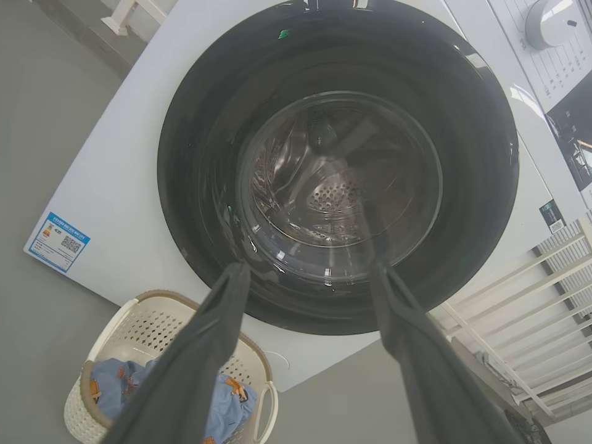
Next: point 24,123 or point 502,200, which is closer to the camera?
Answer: Point 502,200.
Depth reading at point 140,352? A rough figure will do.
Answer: 55cm.
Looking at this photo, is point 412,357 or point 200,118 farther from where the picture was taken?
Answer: Point 200,118.
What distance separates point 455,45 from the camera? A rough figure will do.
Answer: 29cm.
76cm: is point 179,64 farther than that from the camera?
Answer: No.
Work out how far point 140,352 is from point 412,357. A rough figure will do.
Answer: 59cm.
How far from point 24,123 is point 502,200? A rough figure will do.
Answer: 93cm.
